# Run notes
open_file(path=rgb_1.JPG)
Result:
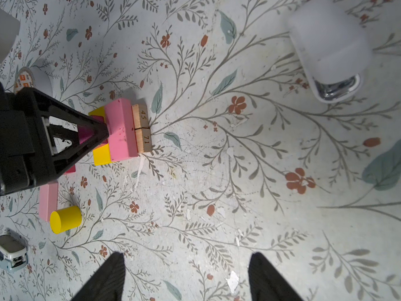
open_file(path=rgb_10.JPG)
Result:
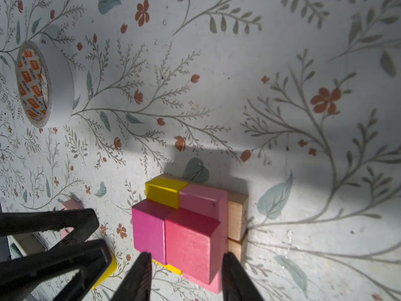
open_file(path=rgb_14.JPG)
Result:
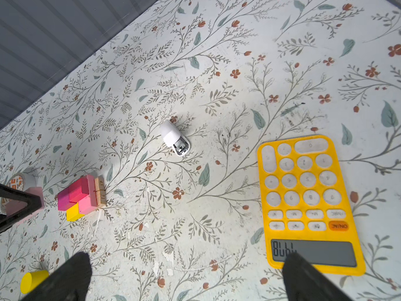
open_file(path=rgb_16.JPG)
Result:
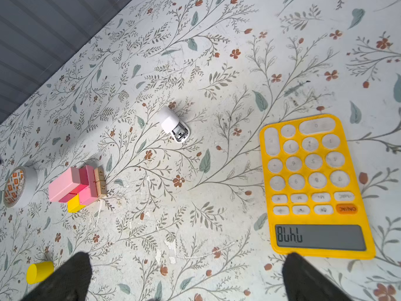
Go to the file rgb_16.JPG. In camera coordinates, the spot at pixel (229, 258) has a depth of 0.244 metres.
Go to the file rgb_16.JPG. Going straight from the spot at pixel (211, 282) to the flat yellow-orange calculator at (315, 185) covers 0.161 metres.
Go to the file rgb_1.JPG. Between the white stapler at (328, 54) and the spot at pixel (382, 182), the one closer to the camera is the white stapler at (328, 54).
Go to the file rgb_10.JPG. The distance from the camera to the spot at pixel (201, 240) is 0.106 metres.
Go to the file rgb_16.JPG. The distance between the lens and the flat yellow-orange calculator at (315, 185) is 0.217 metres.
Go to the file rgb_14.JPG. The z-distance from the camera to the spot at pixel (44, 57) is 0.532 metres.
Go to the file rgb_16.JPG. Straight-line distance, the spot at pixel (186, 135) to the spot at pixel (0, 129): 0.681 metres.
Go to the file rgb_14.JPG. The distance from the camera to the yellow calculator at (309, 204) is 0.228 metres.
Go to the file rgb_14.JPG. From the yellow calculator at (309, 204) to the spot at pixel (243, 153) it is 0.101 metres.
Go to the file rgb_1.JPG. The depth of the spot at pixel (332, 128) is 0.146 metres.
